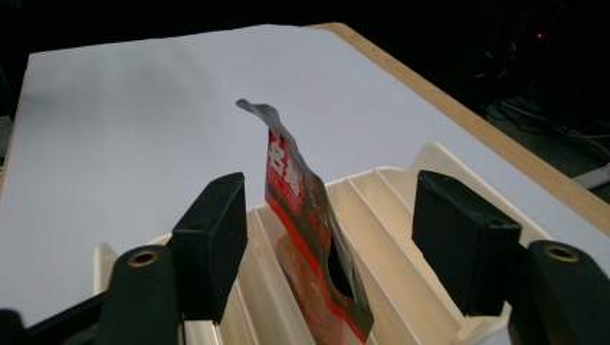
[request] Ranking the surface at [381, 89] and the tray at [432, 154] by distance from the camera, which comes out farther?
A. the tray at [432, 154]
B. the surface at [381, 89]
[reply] B.
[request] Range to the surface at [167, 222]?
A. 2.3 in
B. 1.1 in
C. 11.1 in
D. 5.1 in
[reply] C.
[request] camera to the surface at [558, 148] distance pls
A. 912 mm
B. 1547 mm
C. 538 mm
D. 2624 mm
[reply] B.
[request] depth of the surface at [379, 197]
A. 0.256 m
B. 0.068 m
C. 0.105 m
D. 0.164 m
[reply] A.
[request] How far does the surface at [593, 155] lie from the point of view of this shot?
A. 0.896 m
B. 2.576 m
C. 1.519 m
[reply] C.
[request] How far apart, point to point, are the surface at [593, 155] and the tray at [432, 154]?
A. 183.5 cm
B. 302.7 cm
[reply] A.
